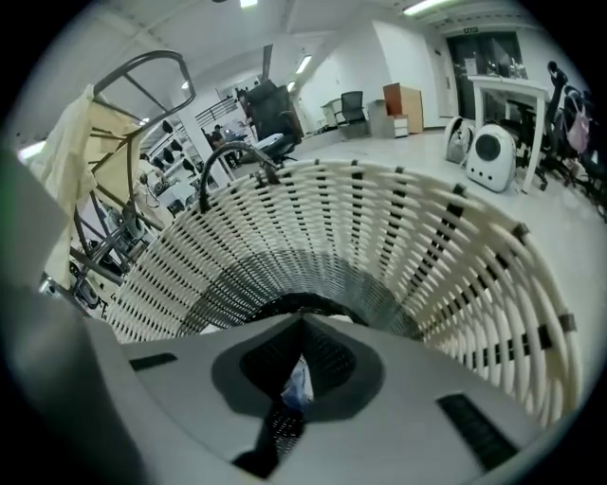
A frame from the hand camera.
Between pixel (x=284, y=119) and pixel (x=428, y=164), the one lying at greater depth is pixel (x=284, y=119).
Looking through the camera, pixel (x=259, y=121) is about 1.23 m away.
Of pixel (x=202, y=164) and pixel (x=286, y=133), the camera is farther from pixel (x=202, y=164).
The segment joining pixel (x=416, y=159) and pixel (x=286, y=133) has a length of 1.36 m.
